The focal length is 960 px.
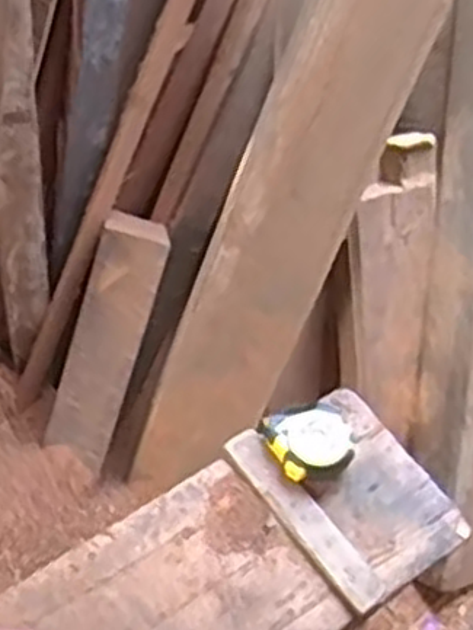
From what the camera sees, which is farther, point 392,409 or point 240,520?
point 392,409

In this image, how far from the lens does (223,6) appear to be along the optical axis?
113.9 centimetres

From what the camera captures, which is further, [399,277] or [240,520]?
[399,277]

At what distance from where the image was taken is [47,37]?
3.269ft

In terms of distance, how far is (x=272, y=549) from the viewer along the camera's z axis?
840mm

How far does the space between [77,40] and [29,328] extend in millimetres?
359

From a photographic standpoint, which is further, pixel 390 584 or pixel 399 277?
pixel 399 277

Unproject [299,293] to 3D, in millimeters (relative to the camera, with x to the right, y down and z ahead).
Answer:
(73, -24, 1143)

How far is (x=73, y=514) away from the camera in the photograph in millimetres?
1136

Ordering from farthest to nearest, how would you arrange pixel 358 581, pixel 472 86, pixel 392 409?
pixel 392 409, pixel 472 86, pixel 358 581

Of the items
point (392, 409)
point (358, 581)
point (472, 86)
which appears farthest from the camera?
point (392, 409)

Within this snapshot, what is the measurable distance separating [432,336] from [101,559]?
614 mm

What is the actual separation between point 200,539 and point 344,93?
488 millimetres

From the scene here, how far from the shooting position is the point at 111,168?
3.698 ft

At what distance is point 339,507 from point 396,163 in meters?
0.507

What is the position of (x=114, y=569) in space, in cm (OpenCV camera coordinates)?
(-10.5, 22.0, 81.5)

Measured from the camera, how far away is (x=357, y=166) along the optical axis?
107.1cm

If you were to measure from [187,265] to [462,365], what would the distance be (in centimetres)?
37.3

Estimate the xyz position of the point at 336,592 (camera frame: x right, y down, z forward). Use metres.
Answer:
(0.086, 0.238, 0.819)

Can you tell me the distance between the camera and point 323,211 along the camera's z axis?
1.093 m

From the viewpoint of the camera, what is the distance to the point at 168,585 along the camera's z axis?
0.812m

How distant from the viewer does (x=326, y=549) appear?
0.834 m

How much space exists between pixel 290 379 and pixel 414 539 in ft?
1.745
